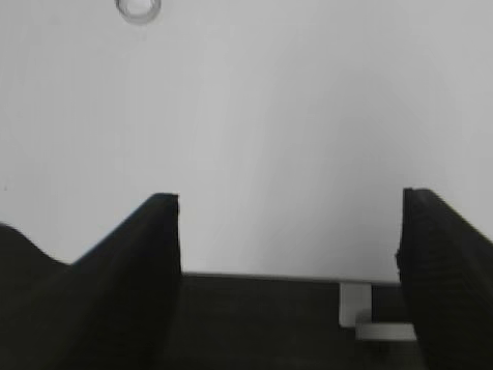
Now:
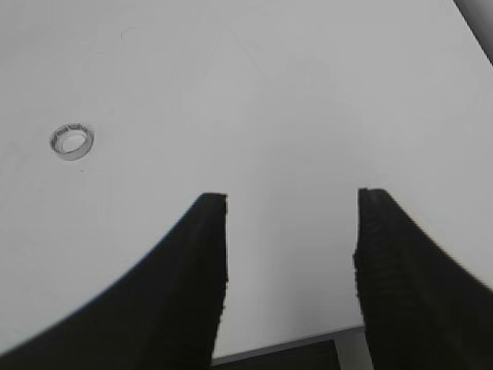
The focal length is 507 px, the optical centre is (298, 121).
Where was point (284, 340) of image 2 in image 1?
[315, 269]
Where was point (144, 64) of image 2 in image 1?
out of view
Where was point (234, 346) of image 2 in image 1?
[265, 261]
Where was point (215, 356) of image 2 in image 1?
[245, 265]
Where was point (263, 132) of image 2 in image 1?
[341, 45]
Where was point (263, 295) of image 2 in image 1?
[304, 219]
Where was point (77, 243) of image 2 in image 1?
[127, 115]
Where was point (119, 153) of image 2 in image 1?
[184, 30]
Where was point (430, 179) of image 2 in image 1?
out of view
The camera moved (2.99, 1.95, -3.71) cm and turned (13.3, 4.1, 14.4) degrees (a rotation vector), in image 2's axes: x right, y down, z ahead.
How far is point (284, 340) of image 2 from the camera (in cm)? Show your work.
Same point in image 1: (315, 269)
Lens distortion: small
Without the rotation = (315, 269) rotated by (-13.3, -4.1, -14.4) degrees = (334, 401)
Shift in y = 401 - 340 = 61 px
Pixels from centre = 401 - 121 = 280 px
Depth = (focal length * move down - pixels from centre * move ahead) / shift = (507 * 1.95 - 280 * (-3.71)) / 61 = (988.65 - (-1038.8)) / 61 = 2027.45 / 61 = 33.2 cm
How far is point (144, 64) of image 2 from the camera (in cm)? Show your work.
Same point in image 1: out of view, so can't triangulate
Depth by eye ~ 47.3 cm
